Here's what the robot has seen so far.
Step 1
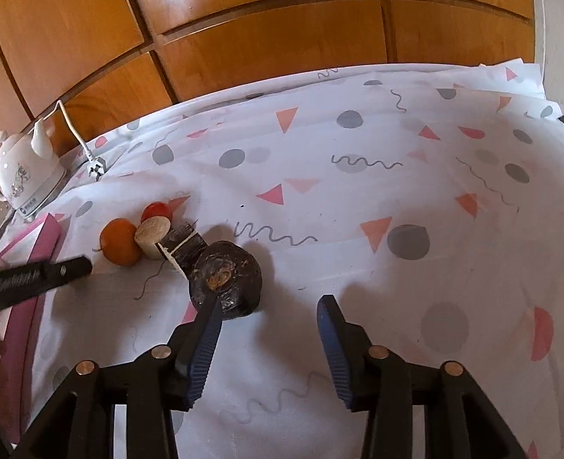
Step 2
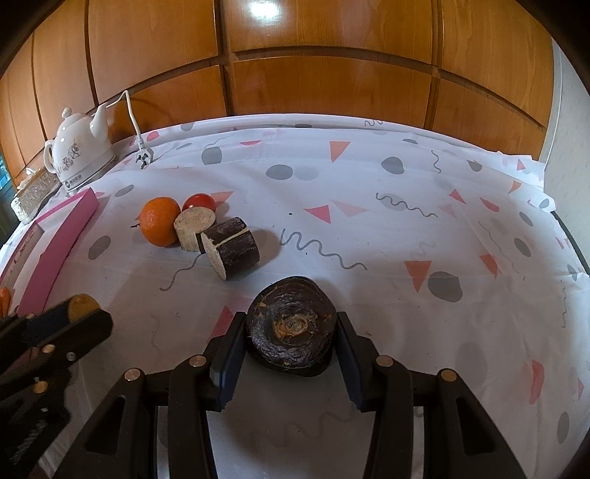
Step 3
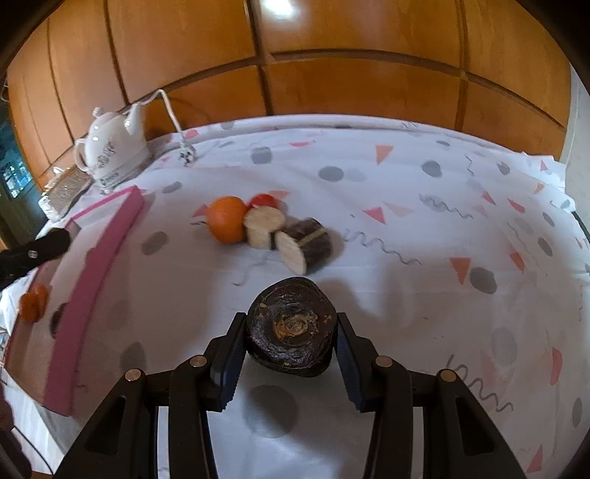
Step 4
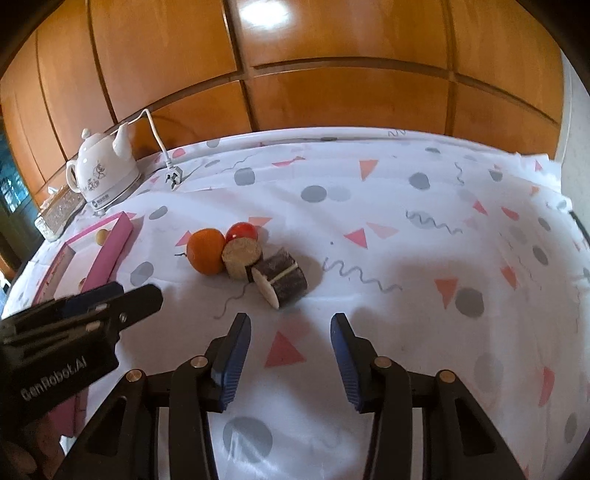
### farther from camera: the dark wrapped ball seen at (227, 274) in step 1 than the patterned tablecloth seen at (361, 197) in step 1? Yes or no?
no

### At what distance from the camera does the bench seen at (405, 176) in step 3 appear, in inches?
9.6

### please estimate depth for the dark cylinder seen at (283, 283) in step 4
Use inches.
5.8

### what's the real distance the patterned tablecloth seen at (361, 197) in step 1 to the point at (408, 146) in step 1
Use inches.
3.7

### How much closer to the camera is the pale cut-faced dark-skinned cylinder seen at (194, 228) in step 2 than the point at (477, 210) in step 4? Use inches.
2.0

